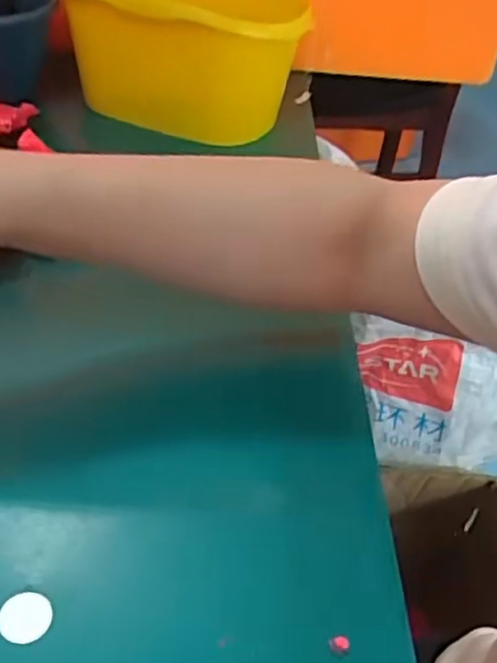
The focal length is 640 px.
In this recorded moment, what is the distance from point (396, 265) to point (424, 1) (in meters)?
0.465

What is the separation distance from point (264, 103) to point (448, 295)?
1.201 feet

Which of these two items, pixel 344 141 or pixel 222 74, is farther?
pixel 344 141

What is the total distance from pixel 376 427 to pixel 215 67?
46.2 centimetres

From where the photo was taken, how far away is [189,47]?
0.511 m

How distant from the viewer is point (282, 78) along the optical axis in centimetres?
56.8

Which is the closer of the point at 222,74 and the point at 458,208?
the point at 458,208

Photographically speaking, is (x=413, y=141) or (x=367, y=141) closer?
(x=367, y=141)

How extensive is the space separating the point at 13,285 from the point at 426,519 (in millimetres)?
738

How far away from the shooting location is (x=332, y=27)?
0.711m

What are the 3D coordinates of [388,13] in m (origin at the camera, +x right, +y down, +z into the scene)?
(0.145, -0.328, 0.700)

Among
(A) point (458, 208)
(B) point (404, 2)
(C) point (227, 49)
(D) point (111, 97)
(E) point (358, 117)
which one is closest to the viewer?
(A) point (458, 208)

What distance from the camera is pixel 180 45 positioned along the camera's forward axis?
0.508 metres

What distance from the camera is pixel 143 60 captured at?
1.719ft

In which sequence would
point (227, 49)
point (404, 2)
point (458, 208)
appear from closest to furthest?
point (458, 208), point (227, 49), point (404, 2)

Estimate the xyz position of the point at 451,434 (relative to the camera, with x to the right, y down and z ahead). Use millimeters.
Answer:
(243, 124, 767)

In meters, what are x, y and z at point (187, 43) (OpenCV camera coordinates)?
(-0.047, -0.220, 0.507)

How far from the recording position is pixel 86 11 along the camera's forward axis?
525 mm

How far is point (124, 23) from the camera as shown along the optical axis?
502mm

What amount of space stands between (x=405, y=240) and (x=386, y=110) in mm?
1361

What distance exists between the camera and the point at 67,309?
0.412m

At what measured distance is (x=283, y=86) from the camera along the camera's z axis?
578 millimetres

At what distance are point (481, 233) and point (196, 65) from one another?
1.141ft
